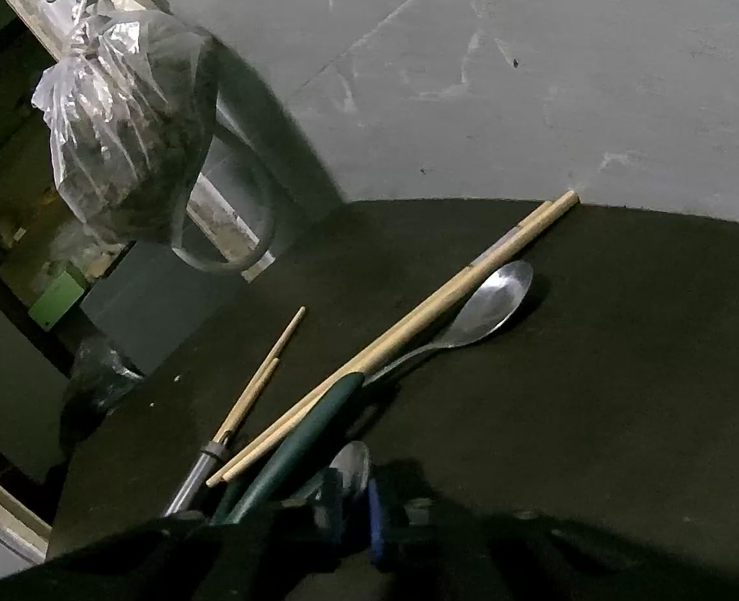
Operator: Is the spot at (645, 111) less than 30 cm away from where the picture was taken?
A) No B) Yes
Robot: B)
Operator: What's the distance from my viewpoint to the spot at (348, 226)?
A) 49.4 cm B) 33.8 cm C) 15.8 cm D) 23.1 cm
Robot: A)
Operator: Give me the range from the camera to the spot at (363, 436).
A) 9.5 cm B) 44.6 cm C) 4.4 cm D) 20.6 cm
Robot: D)
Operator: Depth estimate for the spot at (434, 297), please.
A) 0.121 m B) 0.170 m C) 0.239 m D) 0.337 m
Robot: C)
